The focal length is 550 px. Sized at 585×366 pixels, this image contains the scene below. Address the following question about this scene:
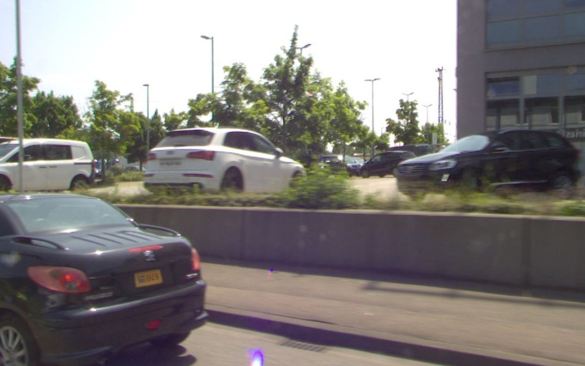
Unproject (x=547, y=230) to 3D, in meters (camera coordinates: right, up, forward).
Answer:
(3.02, -0.54, 6.57)

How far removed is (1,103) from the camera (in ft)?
87.8

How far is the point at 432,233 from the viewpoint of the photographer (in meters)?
7.26

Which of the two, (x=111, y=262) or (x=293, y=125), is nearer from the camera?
(x=111, y=262)

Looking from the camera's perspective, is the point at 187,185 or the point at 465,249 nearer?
the point at 465,249

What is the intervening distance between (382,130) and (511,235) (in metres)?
39.2

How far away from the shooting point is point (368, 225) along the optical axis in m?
7.71

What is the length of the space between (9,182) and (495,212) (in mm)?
13867

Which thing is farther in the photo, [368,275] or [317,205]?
[317,205]

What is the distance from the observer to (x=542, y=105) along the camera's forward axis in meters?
24.3

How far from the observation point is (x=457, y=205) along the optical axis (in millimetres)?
7633

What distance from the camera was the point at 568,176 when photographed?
1266 cm

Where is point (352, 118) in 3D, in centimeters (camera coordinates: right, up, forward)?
(367, 384, 3408)

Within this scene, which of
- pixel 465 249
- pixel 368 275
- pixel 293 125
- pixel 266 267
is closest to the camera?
pixel 465 249

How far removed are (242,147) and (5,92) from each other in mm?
22869

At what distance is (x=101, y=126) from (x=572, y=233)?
103ft

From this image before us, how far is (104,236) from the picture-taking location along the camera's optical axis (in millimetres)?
4042

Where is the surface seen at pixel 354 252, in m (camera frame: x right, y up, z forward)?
(0.88, -0.95, 7.78)

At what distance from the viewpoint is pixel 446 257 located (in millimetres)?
7143

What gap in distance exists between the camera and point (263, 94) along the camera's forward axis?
86.6ft

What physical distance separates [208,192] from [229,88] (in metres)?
15.6

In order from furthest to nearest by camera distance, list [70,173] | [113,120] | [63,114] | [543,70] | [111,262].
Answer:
[63,114], [113,120], [70,173], [543,70], [111,262]

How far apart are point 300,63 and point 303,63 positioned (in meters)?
0.46
